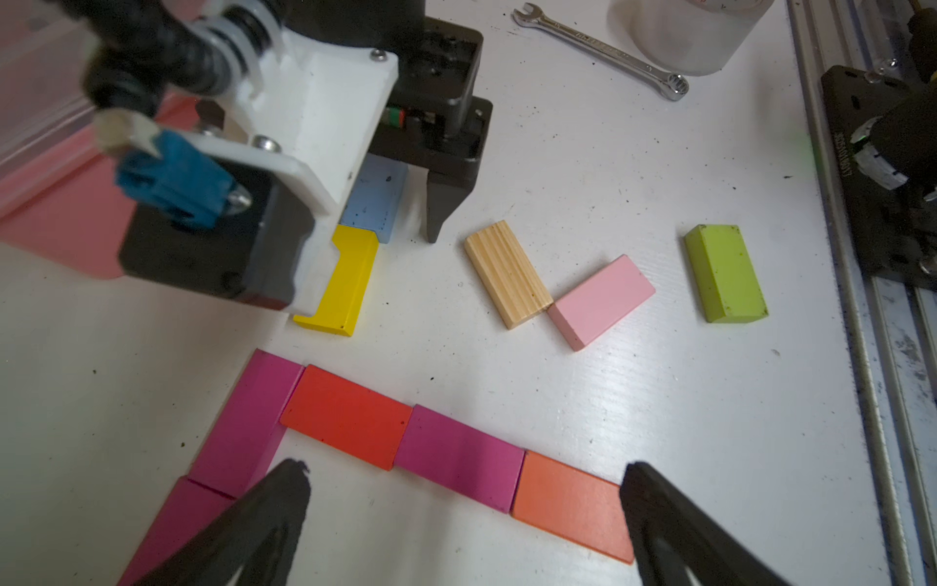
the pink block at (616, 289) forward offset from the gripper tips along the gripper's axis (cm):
11.2
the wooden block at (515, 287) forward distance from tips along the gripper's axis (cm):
11.0
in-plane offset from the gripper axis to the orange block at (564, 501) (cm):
right by 4.7, down by 6.8
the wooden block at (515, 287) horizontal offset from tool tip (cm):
right by 2.9
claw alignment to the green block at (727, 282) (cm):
right by 16.1, up by 0.1
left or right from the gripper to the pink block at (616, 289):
right
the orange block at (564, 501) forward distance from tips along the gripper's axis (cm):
3.6
